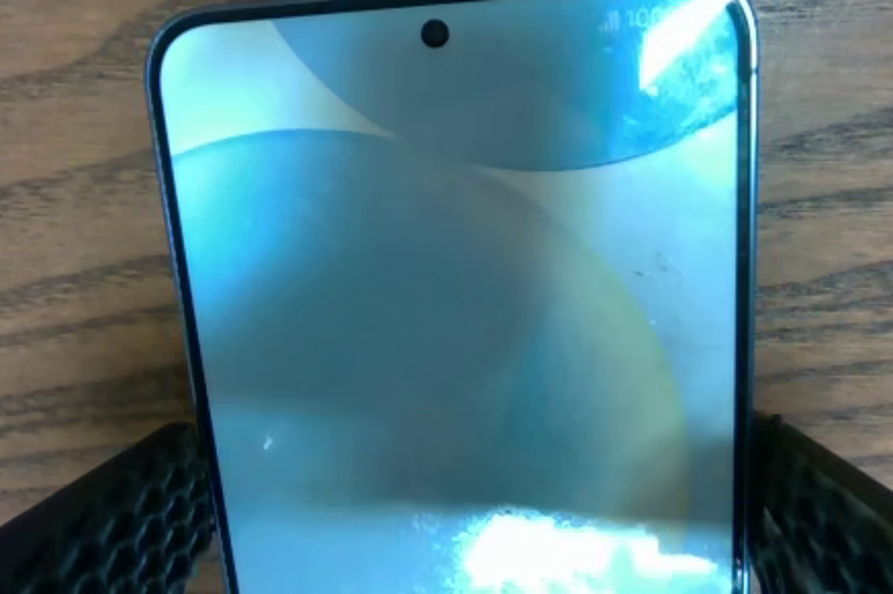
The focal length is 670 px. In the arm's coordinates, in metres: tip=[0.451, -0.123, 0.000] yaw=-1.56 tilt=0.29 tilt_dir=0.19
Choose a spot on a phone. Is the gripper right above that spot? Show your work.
Phone: at (456, 154)
Where the gripper would land: (454, 462)
Offset right in the image ~ 0.000 m
Offset up in the image ~ 0.044 m
Image right, in the arm's axes = (cos(yaw), sin(yaw)) = (cos(-1.56), sin(-1.56)) = (0.011, -1.000)
Image up, in the arm's axes = (-sin(yaw), cos(yaw)) = (1.000, 0.011)
Move = offset right * image right + offset up * image up = 0.000 * (0.011, -1.000) + 0.044 * (1.000, 0.011) = (0.044, 0.000) m
Target = tip + move = (0.451, -0.123) + (0.044, 0.000) = (0.495, -0.123) m
Distance to move = sqrt(0.044**2 + 0.000**2) = 0.044 m
Lined up (within 0.02 m)? 0.044 >= 0.02, so no
